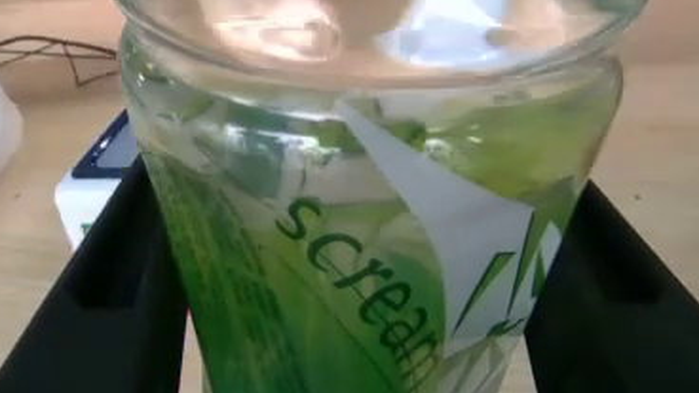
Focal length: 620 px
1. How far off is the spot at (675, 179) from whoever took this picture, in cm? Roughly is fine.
About 35 cm
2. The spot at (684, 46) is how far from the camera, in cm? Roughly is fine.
About 46 cm
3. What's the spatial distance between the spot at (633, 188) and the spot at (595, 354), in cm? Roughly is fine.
About 30 cm
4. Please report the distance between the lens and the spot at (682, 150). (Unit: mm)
About 368 mm
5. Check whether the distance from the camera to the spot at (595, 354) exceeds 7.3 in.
Nope
